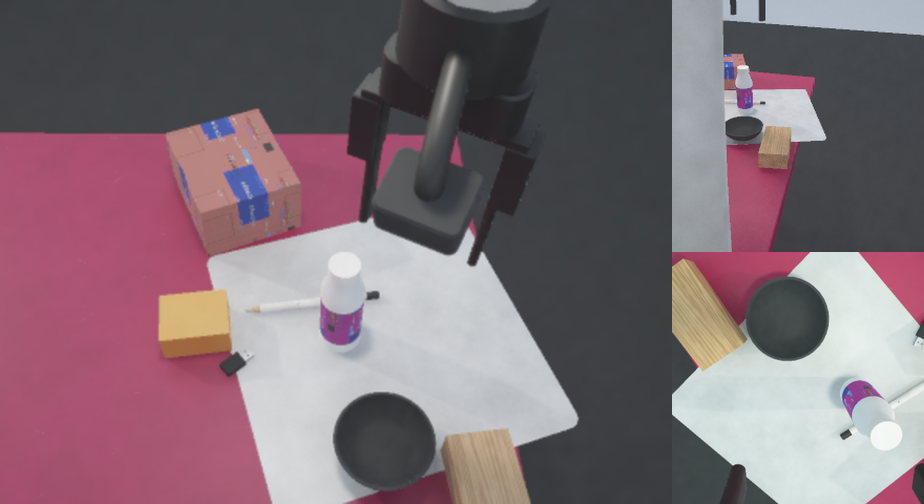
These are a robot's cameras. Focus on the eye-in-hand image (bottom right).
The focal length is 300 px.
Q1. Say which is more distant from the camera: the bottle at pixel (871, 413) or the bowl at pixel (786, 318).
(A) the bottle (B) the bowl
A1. B

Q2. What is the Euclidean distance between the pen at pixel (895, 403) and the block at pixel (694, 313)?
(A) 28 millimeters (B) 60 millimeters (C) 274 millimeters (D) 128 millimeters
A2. C

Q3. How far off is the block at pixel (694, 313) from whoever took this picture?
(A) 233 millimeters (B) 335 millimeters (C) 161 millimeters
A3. B

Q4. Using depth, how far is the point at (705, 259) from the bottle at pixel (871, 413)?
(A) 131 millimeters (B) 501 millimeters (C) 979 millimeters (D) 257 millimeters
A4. D

